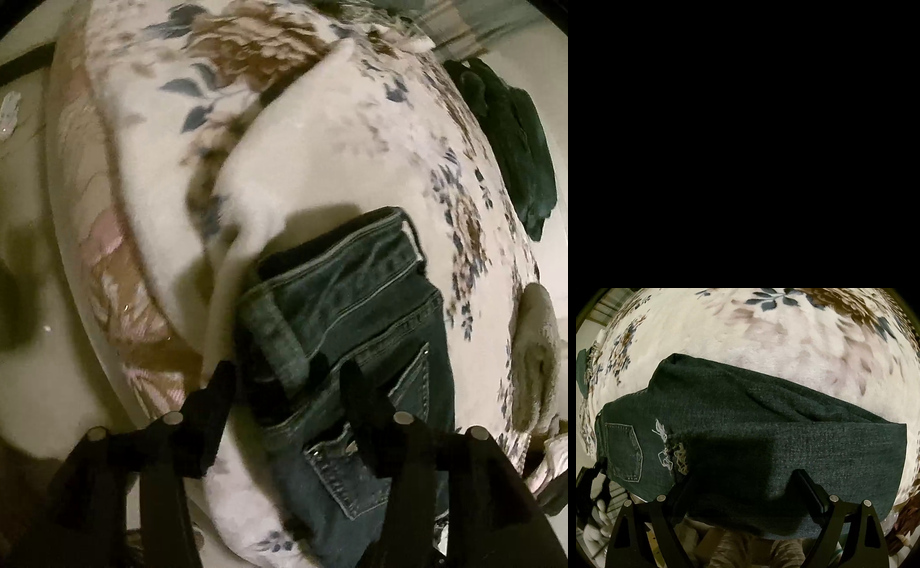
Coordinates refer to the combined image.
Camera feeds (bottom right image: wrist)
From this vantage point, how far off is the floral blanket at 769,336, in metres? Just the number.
0.108
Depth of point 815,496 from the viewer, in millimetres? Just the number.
72
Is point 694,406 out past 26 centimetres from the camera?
no
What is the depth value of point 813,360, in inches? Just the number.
4.2
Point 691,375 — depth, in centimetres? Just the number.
12.0
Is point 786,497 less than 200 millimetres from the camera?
yes
